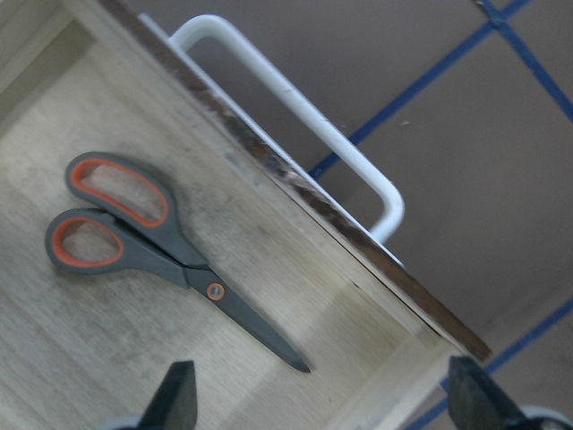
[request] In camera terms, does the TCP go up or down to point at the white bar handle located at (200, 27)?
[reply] up
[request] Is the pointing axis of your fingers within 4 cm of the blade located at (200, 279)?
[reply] No
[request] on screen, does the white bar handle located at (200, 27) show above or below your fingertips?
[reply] Above
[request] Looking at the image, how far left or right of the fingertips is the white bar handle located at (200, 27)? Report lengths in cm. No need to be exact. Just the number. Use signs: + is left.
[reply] +6
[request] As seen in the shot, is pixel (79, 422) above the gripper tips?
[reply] No
